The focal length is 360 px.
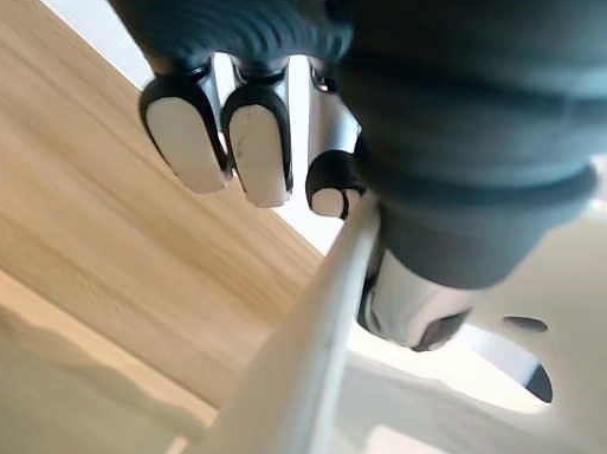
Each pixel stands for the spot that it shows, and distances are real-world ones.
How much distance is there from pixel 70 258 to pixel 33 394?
3.5cm

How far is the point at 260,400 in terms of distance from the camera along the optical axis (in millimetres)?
73

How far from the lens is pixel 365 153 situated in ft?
0.213

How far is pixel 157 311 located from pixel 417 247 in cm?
7.4

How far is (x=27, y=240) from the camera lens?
0.087 meters

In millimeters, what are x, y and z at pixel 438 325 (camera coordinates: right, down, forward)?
(31, 22, 82)

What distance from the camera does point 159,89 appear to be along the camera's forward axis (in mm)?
83

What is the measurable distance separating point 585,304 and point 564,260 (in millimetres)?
16

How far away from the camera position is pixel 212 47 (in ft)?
0.256

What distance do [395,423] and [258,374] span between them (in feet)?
0.255

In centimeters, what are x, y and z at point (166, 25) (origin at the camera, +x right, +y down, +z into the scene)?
(-2.7, -3.9, 6.9)

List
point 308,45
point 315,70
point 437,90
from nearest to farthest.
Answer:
point 437,90, point 308,45, point 315,70

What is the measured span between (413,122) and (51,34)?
91 millimetres

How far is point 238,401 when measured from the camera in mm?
90

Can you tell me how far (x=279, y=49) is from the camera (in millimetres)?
77

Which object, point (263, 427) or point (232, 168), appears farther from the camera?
point (232, 168)

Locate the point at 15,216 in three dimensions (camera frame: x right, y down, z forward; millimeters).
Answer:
(-70, -2, 85)

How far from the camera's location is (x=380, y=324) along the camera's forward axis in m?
0.093

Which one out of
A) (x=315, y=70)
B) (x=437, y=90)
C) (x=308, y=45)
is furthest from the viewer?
(x=315, y=70)

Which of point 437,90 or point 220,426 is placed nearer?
point 437,90

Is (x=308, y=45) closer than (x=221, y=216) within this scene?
Yes

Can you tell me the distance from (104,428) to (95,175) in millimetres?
59

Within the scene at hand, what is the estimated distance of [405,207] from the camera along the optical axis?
2.41 inches
